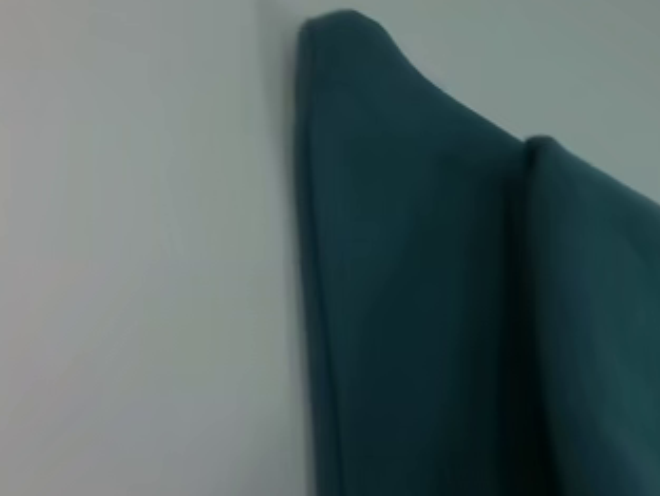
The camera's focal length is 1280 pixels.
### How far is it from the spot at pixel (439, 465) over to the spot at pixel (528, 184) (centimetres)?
approximately 9.7 cm

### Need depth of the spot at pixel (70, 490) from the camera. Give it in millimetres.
approximately 207 mm

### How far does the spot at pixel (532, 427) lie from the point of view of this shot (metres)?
approximately 0.283 m

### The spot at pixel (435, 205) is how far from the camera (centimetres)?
approximately 31.1 cm

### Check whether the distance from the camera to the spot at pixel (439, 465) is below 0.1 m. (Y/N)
N

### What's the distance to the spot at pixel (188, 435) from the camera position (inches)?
approximately 9.0 in

